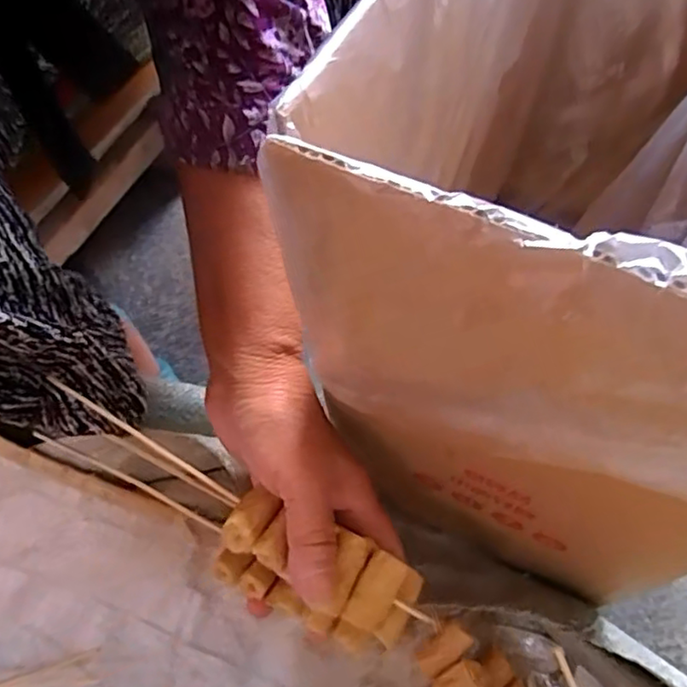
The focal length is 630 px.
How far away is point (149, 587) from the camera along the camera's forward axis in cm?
41.7

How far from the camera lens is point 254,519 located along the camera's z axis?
31.1 cm

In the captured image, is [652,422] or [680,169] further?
[680,169]

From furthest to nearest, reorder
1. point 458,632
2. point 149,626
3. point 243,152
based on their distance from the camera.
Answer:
point 149,626
point 458,632
point 243,152

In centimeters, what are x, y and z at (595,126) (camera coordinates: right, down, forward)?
(18.6, -16.0, 46.8)

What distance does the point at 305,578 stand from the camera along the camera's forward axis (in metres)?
0.29

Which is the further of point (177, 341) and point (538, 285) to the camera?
point (177, 341)

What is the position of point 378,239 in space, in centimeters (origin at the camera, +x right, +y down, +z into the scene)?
(1.0, -2.8, 17.2)

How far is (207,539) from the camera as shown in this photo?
1.334ft

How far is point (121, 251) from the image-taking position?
58.0 centimetres

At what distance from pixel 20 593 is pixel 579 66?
506 millimetres

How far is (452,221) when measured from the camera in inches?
6.17

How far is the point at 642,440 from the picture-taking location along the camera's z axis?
0.558 feet

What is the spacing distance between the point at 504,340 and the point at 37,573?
38.4cm

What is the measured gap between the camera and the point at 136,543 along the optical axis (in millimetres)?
413

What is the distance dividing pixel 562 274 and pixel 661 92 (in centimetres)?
36.8

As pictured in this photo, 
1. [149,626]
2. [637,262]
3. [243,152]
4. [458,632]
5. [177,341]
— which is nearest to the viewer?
[637,262]

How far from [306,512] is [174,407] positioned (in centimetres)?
17.1

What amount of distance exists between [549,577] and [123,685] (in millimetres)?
282

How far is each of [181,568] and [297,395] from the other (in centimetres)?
18.7

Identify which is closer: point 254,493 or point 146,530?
point 254,493

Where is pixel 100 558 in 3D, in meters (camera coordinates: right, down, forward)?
(-0.158, 0.140, 0.411)

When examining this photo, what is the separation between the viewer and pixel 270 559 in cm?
30.8
